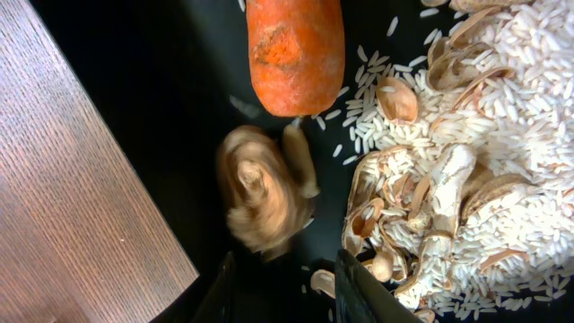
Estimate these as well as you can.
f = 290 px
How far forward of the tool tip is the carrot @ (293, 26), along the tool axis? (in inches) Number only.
0.9
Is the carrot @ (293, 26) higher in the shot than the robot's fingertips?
yes
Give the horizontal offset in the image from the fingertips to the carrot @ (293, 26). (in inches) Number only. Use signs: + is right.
0.1
